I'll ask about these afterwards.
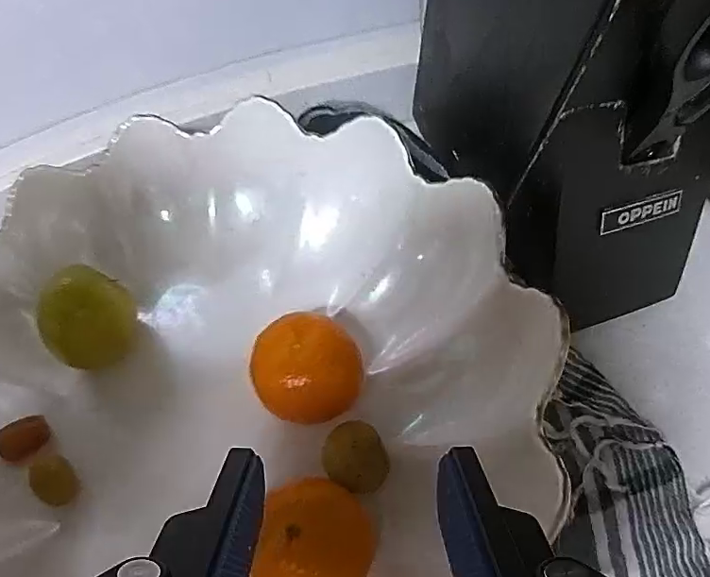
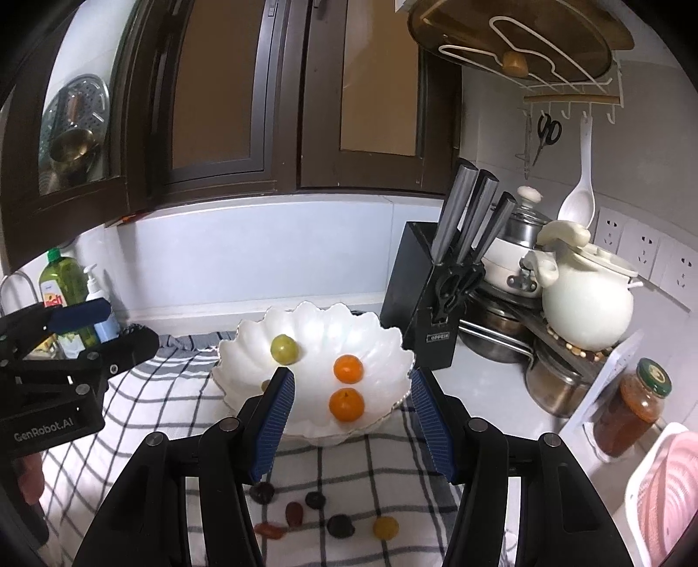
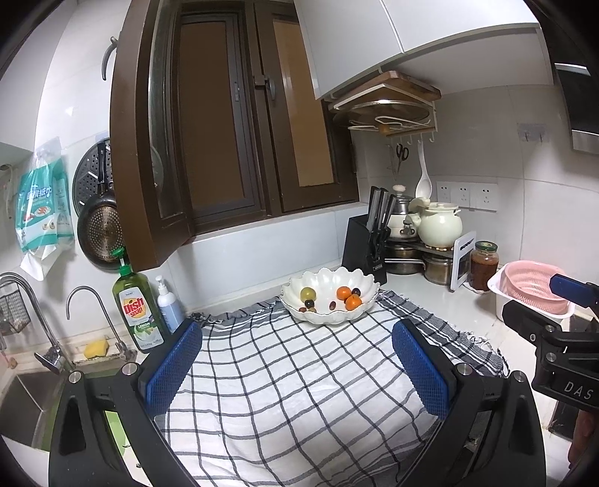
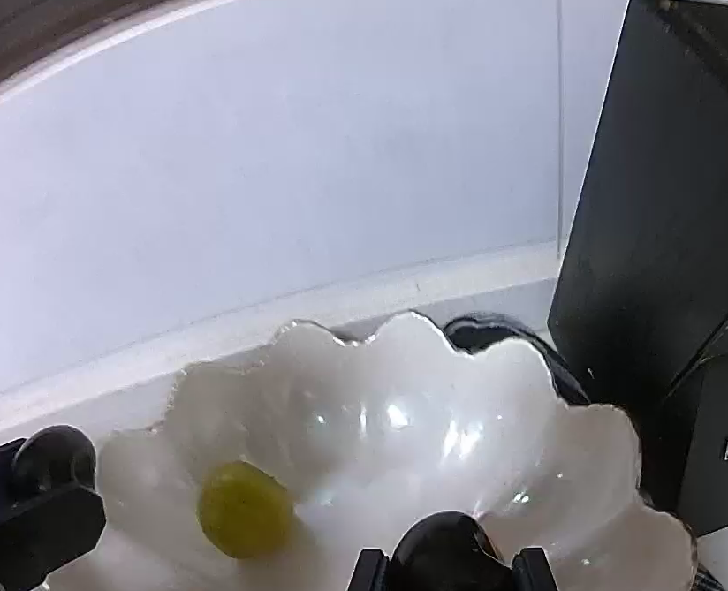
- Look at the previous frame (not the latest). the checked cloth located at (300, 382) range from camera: 402 mm
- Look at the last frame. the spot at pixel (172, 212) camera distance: 297 mm
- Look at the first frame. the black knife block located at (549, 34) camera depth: 155 mm
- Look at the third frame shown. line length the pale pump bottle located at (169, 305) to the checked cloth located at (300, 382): 408 mm
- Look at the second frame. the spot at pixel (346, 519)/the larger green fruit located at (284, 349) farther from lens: The larger green fruit located at (284, 349)
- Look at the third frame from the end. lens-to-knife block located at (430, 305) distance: 387 mm
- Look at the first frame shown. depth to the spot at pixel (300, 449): 231 mm
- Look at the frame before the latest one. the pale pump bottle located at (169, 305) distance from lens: 559 mm
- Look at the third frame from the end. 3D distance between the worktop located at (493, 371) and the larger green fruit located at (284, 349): 369 mm
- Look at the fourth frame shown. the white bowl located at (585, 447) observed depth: 214 mm
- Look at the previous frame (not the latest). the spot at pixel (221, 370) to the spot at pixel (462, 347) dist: 540 mm
